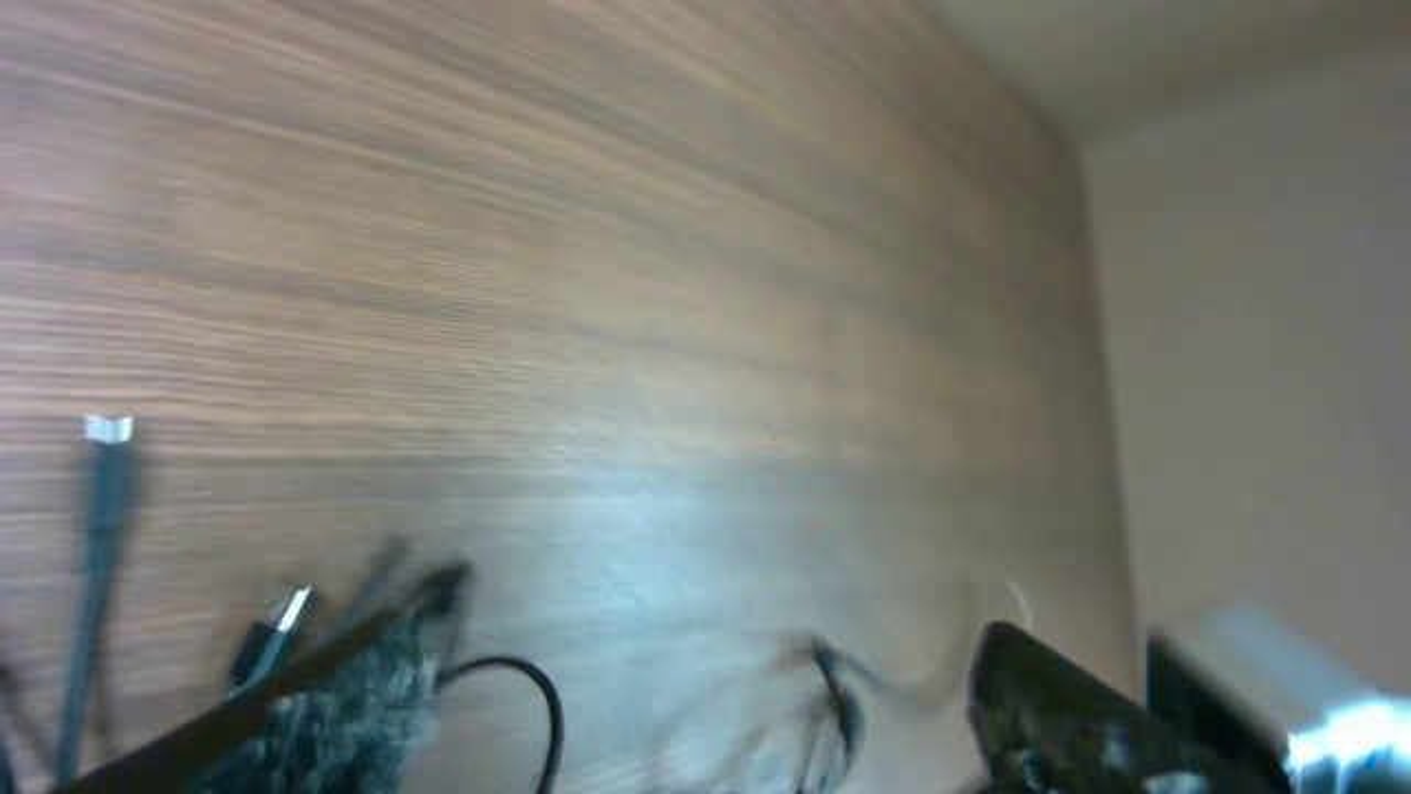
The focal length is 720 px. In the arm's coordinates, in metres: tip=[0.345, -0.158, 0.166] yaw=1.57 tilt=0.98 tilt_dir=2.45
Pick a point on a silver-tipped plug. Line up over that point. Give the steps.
Silver-tipped plug: pixel (278, 640)
Where the gripper would land: (303, 598)
Offset right in the picture ≈ -0.005 m
Offset up in the picture ≈ -0.013 m
Picture right, in the arm's axes = (cos(yaw), sin(yaw)) = (cos(1.57), sin(1.57)) = (0.001, 1.000)
Picture up, in the arm's axes = (-sin(yaw), cos(yaw)) = (-1.000, 0.001)
Move = offset right · picture right + offset up · picture up = -0.005 · (0.001, 1.000) + (-0.013) · (-1.000, 0.001) = (0.013, -0.005) m
Target = tip + move = (0.345, -0.158) + (0.013, -0.005) = (0.358, -0.163) m
Distance to move = √(0.013² + (-0.005)²) = 0.014 m
Lined up before moving (within 0.02 m)? 0.014 < 0.02, so yes
